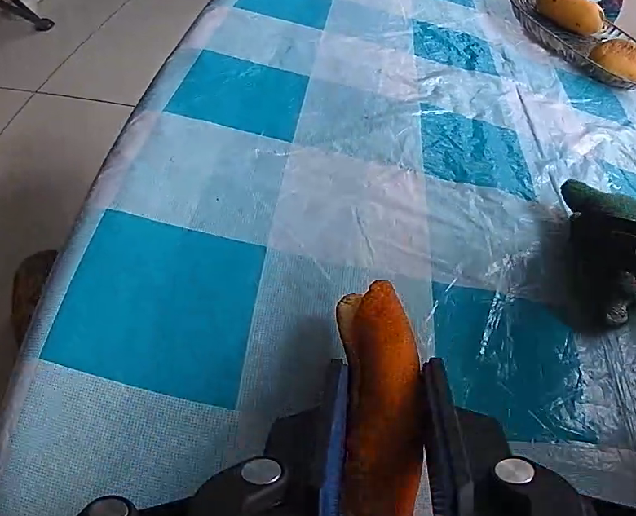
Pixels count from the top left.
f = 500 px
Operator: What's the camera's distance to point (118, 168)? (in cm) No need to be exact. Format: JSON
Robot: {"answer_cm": 16}
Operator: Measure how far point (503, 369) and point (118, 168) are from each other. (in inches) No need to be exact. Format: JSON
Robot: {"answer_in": 6}
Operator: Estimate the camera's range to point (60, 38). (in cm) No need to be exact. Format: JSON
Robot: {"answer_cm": 97}
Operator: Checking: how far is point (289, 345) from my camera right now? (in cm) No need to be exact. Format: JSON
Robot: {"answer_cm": 14}
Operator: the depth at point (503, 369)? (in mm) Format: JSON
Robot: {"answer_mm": 144}
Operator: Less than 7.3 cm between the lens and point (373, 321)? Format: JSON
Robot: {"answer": false}
